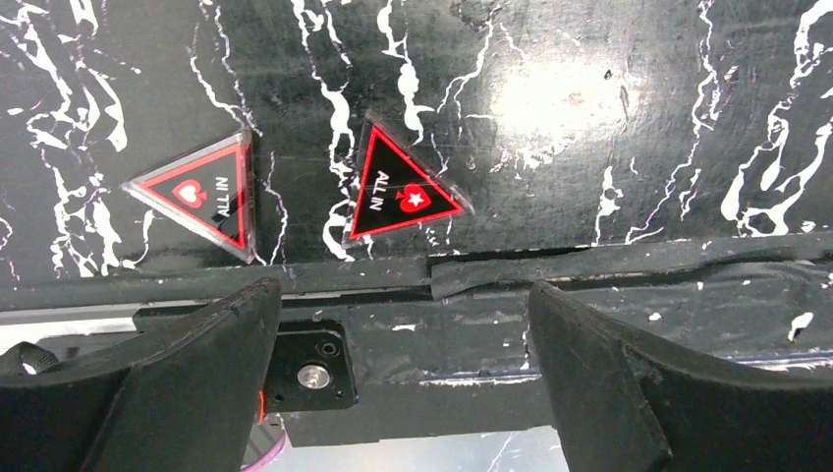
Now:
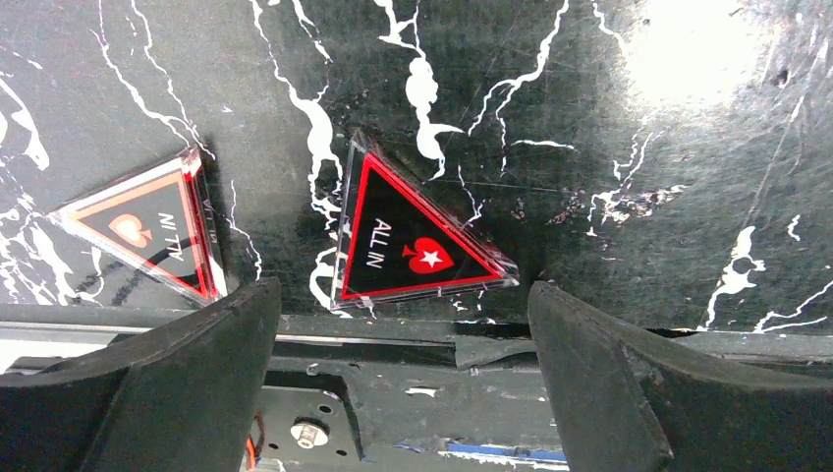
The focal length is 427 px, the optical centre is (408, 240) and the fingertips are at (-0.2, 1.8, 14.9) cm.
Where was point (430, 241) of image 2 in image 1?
[415, 186]
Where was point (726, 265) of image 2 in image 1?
[601, 195]
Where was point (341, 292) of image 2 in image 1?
[349, 233]
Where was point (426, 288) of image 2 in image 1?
[411, 223]
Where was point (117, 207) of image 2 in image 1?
[181, 175]
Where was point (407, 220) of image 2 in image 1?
[399, 172]
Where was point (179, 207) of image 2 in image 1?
[233, 172]
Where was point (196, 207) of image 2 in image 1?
[245, 172]
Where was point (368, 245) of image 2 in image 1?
[372, 193]
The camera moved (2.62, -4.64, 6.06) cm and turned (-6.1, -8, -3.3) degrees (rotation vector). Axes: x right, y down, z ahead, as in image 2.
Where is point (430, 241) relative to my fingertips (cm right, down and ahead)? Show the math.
Match in image 1: (415, 186)
Lens distortion: small
With the camera's turn undone = (415, 186) rotated by (6.1, 8, 3.3) degrees = (480, 140)
Shift in y = 140 - 241 = -101 px
Pixels from centre = 140 - 240 = -100 px
Depth = (focal length · move down - pixels from centre · move ahead) / shift = (427 · (-4.64) - (-100) · 6.06) / (-101) = (-1981.28 - (-606)) / (-101) = -1375.28 / (-101) = 13.6 cm
Right of the camera = (x - centre x) · depth / focal length = (430 - 408) · 13.6 / 427 = 0.7 cm
Down from the camera = (y - centre y) · depth / focal length = (241 - 240) · 13.6 / 427 = 0.0 cm
Offset = (right, down, depth) - fingertips = (0.7, 0.0, 13.6) - (-0.2, 1.8, 14.9) = (0.9, -1.8, -1.3) cm
Would closing now pinch that exact spot? no
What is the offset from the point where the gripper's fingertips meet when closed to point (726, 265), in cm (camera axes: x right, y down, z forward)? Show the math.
Match in image 1: (601, 195)
Lens distortion: small
With the camera's turn undone = (601, 195) rotated by (6.1, 8, 3.3) degrees = (686, 157)
Shift in y = 157 - 265 = -108 px
Pixels from centre = 157 - 240 = -83 px
Depth = (focal length · move down - pixels from centre · move ahead) / shift = (427 · (-4.64) - (-83) · 6.06) / (-108) = (-1981.28 - (-502.98)) / (-108) = -1478.3 / (-108) = 13.7 cm
Right of the camera ≈ 10.4 cm
Down from the camera ≈ 0.8 cm
Offset = (right, down, depth) - fingertips = (10.4, 0.8, 13.7) - (-0.2, 1.8, 14.9) = (10.6, -1.0, -1.2) cm
Would closing now pinch that exact spot? no
